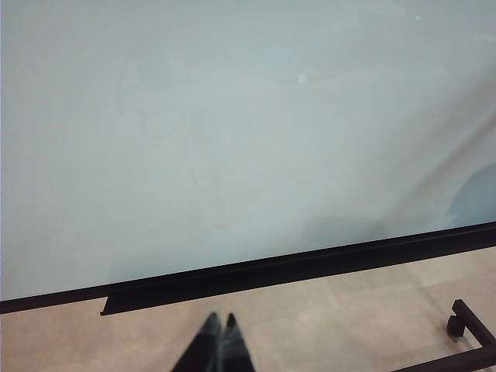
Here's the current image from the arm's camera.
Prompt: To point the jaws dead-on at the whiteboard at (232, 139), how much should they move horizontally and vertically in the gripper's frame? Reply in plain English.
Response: To center the whiteboard at (232, 139) on the tool axis, the gripper moves 0.5 inches to the left and 1.2 inches down.

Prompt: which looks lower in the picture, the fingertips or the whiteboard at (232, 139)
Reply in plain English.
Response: In the picture, the fingertips appear lower than the whiteboard at (232, 139).

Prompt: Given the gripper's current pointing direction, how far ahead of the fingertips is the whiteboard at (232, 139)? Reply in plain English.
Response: The fingertips would come level with the whiteboard at (232, 139) after a forward move of 8.6 inches.

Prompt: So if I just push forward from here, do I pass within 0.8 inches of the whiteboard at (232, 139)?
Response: No

